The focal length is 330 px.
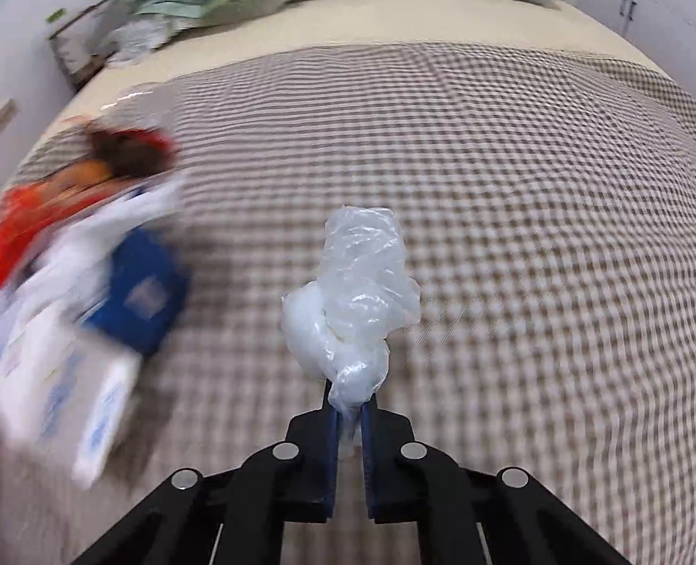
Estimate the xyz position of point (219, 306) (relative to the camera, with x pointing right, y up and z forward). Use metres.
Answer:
(-0.072, -0.013, 0.173)

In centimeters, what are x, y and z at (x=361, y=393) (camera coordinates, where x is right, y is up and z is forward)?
(0.5, -3.9, 11.2)

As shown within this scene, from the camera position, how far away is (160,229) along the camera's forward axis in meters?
0.213

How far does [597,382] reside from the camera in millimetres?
130

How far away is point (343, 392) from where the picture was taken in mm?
110

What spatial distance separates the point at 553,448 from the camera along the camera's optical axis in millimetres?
118

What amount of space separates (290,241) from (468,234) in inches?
4.14

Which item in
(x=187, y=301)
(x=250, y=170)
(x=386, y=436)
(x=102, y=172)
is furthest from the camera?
(x=250, y=170)

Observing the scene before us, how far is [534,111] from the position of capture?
0.836 feet

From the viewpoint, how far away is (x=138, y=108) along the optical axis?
355 mm

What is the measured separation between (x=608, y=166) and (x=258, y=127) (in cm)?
32.0

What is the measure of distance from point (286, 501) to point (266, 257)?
145mm

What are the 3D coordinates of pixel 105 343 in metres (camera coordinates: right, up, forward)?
(-0.114, -0.026, 0.121)

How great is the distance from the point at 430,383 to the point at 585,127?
311 mm

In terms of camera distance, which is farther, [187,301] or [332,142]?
[332,142]

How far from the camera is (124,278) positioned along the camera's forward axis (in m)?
0.136

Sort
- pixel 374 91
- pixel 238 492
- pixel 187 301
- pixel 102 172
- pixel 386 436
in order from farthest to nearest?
pixel 374 91
pixel 187 301
pixel 102 172
pixel 386 436
pixel 238 492

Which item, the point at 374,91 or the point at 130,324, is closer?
the point at 130,324

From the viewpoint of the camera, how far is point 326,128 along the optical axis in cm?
25.1

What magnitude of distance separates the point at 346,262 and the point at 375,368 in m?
0.043

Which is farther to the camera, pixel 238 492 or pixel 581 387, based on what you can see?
pixel 581 387

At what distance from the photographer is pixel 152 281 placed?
0.152 m

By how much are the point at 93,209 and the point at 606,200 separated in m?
0.333
